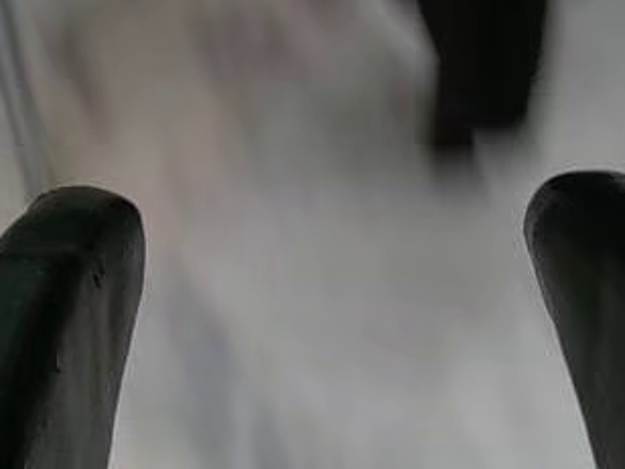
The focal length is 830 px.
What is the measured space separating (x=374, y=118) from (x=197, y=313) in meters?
0.261

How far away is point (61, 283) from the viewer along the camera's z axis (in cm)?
7.2

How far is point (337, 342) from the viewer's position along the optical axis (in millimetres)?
777

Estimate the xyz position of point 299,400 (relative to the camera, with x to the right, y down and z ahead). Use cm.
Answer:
(-1.2, 15.0, 76.4)

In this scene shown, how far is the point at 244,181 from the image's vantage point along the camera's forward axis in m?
0.841

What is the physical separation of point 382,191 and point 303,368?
0.186 meters

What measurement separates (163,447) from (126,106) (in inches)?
14.32

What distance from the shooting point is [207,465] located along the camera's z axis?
29.80 inches

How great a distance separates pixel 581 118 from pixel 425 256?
8.12 inches

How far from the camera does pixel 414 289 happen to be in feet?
2.564

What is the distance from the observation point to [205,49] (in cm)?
90.3

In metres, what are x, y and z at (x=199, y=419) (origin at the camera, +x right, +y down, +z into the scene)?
(-0.103, 0.169, 0.773)

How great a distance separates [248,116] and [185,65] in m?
0.103

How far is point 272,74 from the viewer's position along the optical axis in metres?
0.874

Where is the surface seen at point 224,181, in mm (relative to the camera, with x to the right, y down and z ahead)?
(-89, -54, 845)

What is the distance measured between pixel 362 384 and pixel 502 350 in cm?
12.9

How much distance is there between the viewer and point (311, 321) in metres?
0.787

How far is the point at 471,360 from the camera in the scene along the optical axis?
75.4cm
